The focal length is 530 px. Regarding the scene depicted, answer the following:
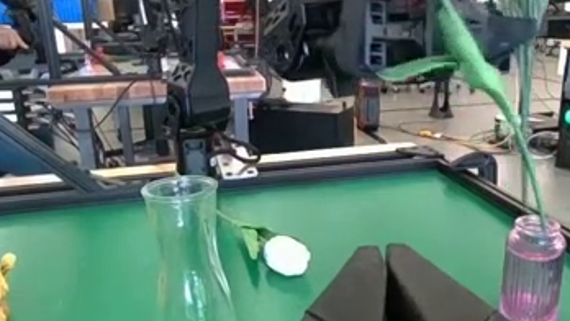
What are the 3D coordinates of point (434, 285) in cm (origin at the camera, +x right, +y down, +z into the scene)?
(2.4, 2.0, 8.1)

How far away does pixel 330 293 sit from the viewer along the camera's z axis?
0.080 meters

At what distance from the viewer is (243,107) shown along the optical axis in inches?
83.11

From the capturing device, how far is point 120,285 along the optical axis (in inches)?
20.30

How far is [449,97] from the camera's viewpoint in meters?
5.103

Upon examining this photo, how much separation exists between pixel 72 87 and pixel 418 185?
5.277 feet

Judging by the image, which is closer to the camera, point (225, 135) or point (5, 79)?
point (225, 135)

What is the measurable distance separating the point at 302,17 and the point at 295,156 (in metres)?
0.361

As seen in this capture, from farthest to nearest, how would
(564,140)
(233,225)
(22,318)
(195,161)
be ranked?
(564,140) > (195,161) > (233,225) > (22,318)

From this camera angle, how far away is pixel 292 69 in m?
0.549

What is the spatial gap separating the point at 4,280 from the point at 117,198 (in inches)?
11.51

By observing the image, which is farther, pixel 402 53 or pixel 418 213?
pixel 418 213

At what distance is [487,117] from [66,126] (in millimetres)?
3724

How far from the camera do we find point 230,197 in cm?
74.7

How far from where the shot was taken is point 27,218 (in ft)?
2.319

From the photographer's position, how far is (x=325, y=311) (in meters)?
0.074

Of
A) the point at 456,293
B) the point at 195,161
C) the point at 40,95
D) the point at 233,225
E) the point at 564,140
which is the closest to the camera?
the point at 456,293

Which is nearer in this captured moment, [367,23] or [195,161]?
[367,23]

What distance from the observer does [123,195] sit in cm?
74.8

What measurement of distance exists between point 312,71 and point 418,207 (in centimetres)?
24.3

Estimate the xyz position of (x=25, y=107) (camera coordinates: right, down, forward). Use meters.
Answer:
(-0.974, -0.198, 2.079)

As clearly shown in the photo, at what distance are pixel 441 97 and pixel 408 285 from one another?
17.712ft

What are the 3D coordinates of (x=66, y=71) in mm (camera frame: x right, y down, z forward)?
(-953, -389, 2414)
